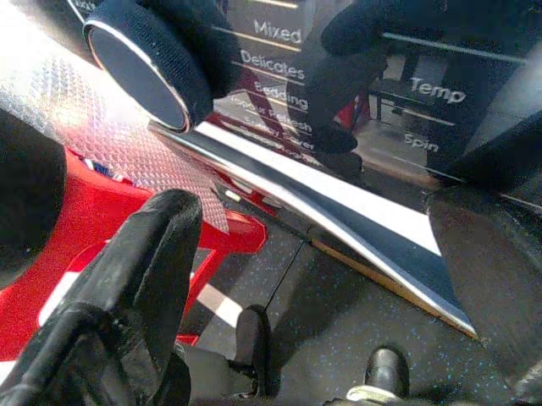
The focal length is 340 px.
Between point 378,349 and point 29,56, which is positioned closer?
point 29,56

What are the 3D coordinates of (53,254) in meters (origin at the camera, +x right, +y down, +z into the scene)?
(-0.243, 0.062, 0.380)

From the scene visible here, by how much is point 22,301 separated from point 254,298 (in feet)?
1.392

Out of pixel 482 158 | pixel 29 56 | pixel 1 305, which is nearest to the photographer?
pixel 482 158

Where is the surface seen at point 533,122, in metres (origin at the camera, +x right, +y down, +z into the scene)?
(0.055, -0.016, 0.071)

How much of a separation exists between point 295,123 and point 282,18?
0.137 ft

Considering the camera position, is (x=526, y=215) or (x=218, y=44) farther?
(x=218, y=44)

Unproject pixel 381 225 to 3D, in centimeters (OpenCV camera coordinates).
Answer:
(5.5, 1.3, 17.2)

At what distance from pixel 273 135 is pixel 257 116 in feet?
0.041

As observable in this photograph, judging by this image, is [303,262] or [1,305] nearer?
[1,305]

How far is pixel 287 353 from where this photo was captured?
660 mm

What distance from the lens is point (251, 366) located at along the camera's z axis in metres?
0.625

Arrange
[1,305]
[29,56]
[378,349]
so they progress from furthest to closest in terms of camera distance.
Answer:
[378,349]
[1,305]
[29,56]

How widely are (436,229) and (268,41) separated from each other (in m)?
0.068

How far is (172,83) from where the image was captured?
111 mm

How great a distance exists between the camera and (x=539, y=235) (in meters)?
0.068

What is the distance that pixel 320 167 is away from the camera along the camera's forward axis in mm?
145

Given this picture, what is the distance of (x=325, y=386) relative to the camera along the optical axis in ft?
2.031

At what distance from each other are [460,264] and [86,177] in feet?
1.274

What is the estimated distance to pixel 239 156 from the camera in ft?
0.678

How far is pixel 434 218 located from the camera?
9.4 centimetres

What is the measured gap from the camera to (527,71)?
0.202 feet

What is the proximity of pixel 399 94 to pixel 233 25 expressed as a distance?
0.047 meters
